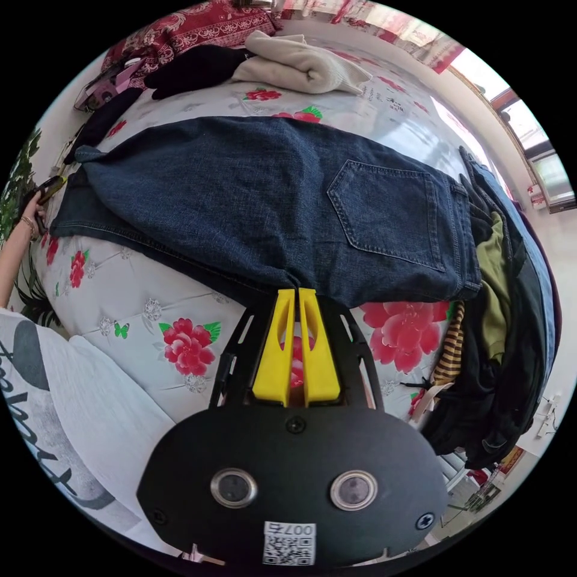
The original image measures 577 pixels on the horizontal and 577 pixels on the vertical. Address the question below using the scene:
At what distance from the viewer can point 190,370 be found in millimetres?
190

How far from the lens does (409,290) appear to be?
7.24 inches

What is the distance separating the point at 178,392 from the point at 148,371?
0.186ft

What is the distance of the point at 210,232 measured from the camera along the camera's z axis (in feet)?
0.572

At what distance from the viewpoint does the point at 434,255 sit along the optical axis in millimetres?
188

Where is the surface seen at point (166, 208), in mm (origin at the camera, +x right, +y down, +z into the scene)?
(-166, -118, 174)

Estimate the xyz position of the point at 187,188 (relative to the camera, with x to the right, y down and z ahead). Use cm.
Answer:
(-14.0, -14.7, 18.0)

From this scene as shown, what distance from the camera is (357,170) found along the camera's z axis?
0.648 feet

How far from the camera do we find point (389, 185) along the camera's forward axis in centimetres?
19.7

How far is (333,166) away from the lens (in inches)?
7.72

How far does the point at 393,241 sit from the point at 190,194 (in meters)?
0.283

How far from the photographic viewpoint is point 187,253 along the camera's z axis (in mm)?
175

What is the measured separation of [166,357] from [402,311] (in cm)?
35.0

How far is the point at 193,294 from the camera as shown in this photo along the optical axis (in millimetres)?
195

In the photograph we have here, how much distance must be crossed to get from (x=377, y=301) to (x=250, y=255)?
0.552 feet

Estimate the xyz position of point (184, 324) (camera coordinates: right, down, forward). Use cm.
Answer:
(-13.7, 3.8, 19.3)

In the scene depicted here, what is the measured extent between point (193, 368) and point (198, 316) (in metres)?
0.071

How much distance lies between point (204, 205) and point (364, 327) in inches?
10.42
